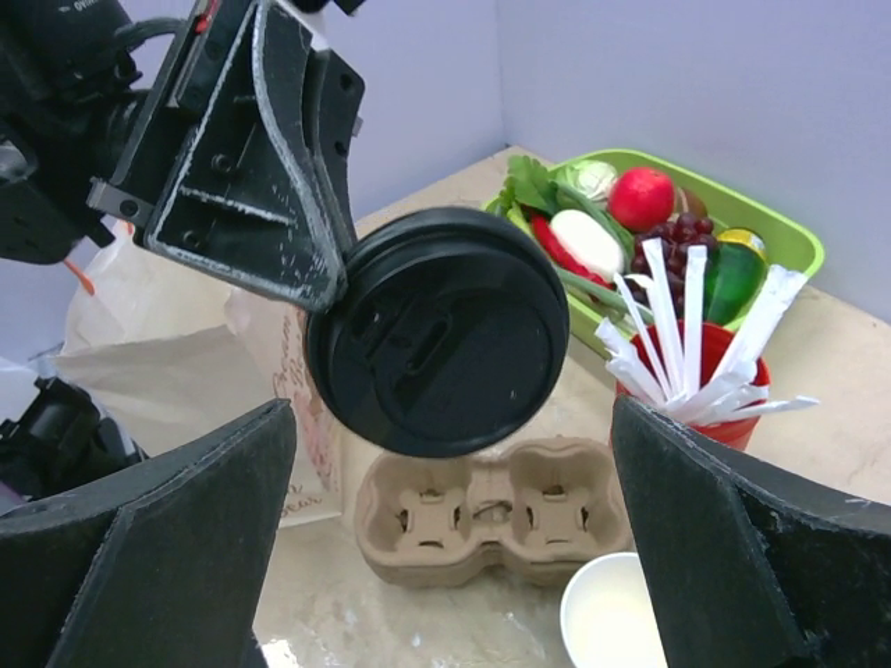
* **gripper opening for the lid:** 81 mm.
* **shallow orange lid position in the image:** Not in the image.
